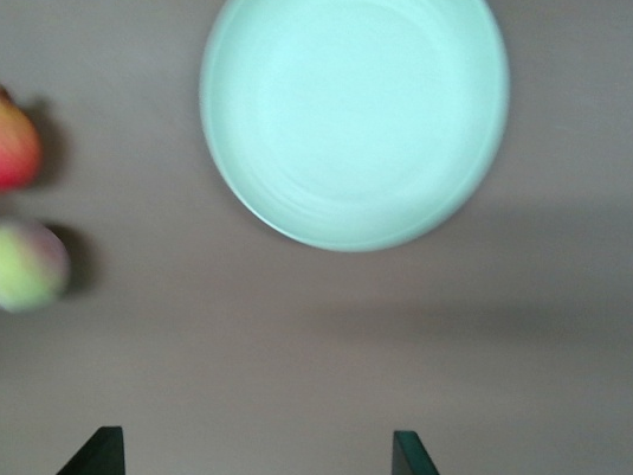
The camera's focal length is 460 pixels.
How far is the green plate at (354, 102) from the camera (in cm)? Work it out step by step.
True span: about 23.0 cm
Edge pixels: (202, 119), (504, 119)
Apparent span = 504 - 202 = 302 px
Depth = focal length * true span / apparent span = 460 * 23.0 / 302 = 35.0 cm
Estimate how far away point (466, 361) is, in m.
0.414
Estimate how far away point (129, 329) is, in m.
0.453
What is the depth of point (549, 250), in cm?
37.9
